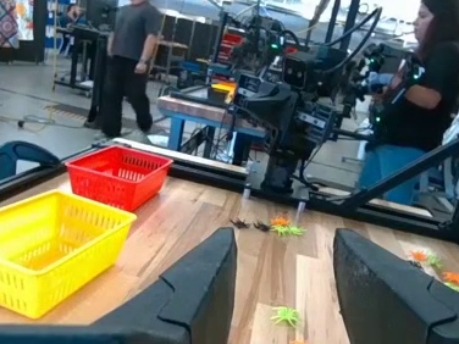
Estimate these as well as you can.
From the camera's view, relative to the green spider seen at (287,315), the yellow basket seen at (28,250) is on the left.
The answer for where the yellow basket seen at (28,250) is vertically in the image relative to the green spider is up.
